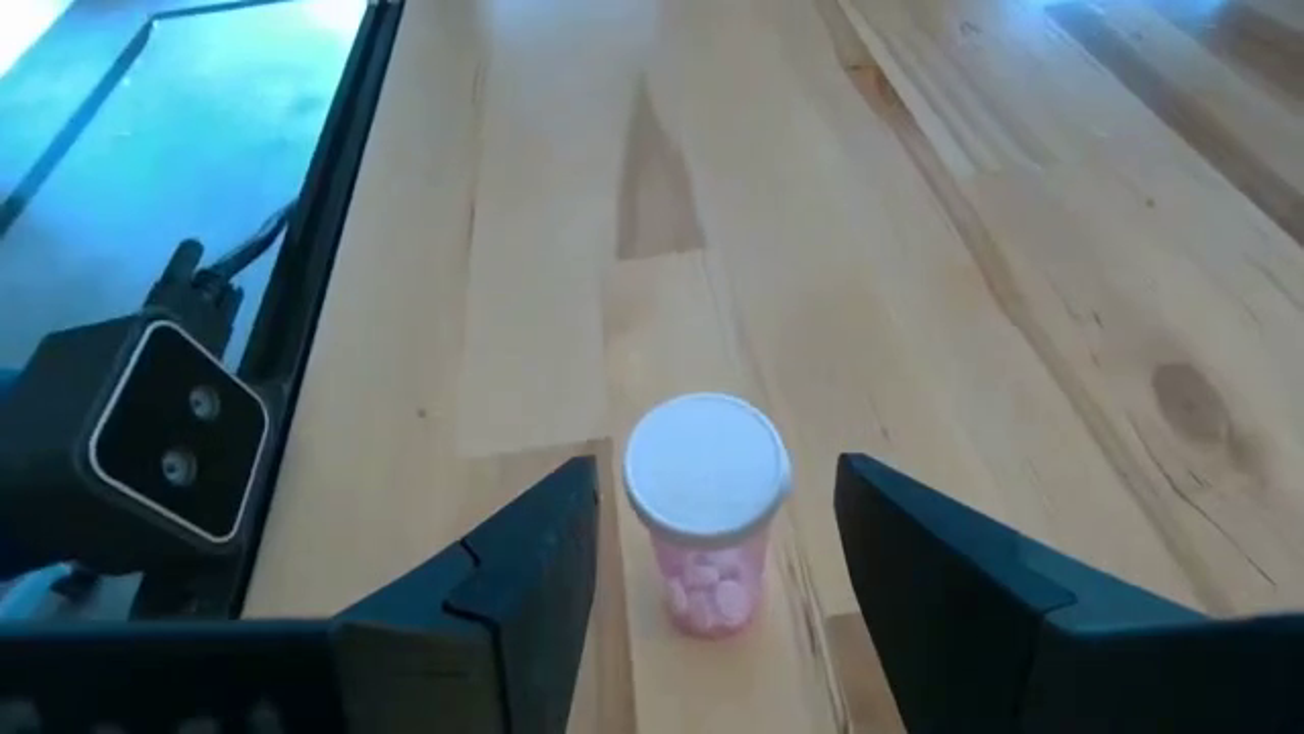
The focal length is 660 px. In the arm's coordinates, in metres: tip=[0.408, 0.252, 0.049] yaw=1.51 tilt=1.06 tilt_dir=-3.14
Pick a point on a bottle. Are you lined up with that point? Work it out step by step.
Bottle: at (705, 508)
Going straight down, the gripper lands at: (729, 480)
Offset right in the image ≈ -0.004 m
Offset up in the image ≈ -0.006 m
Image right, in the arm's axes = (cos(yaw), sin(yaw)) = (cos(1.51), sin(1.51)) = (0.061, 0.998)
Image up, in the arm's axes = (-sin(yaw), cos(yaw)) = (-0.998, 0.061)
Move = offset right × image right + offset up × image up = -0.004 × (0.061, 0.998) + (-0.006) × (-0.998, 0.061) = (0.006, -0.004) m
New position = tip + move = (0.408, 0.252) + (0.006, -0.004) = (0.414, 0.248) m
Length of the move = √(0.006² + (-0.004)²) = 0.007 m
Lined up (within 0.02 m)? 0.007 < 0.02, so yes
